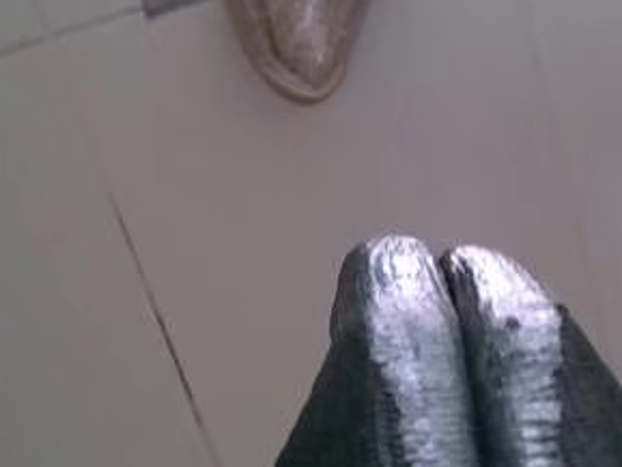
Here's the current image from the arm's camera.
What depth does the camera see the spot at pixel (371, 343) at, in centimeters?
Roughly 7.2 centimeters from the viewpoint.

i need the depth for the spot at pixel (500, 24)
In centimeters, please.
Estimated at 38.4 centimeters.

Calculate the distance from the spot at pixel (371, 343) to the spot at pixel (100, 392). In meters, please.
The distance is about 0.401 meters.

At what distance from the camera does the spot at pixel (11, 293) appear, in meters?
Around 0.437 meters.

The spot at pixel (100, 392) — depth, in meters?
I'd say 0.451 meters.

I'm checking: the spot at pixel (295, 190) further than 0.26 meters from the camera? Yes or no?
yes

